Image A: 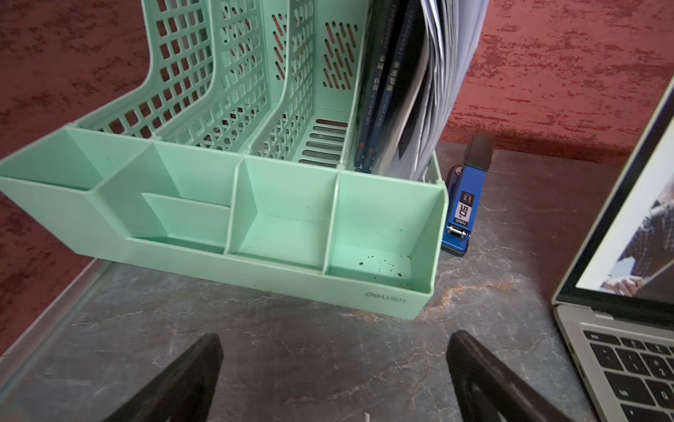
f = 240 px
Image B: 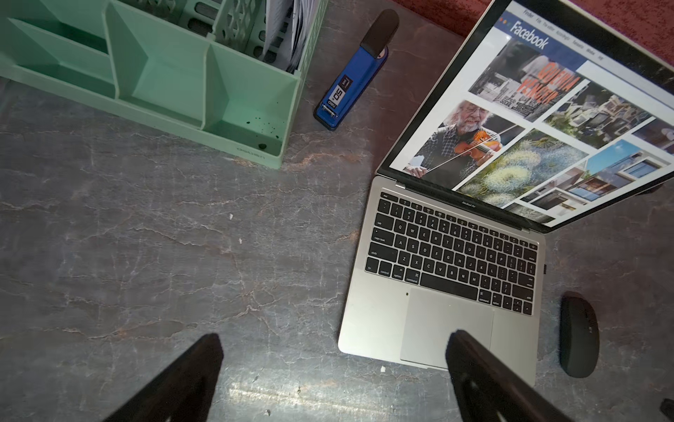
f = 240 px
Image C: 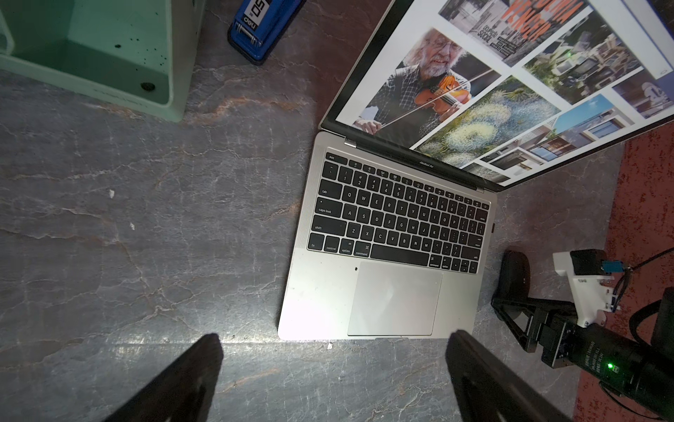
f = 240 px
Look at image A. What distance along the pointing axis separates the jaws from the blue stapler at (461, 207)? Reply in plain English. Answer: 15.6cm along the approach axis.
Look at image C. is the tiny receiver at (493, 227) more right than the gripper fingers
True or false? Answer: True.
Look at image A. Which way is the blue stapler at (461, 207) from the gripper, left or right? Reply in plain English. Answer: From what I can see, right.
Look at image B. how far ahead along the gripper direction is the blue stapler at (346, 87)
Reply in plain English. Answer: Approx. 25.9cm.
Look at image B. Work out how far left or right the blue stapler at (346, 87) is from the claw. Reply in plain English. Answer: Around 1.5cm right.
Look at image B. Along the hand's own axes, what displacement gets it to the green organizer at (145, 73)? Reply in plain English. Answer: You'd move 20.0cm left, 9.5cm up and 22.3cm forward.
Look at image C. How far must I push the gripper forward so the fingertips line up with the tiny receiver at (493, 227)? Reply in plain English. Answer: 25.8cm from the fingertips.
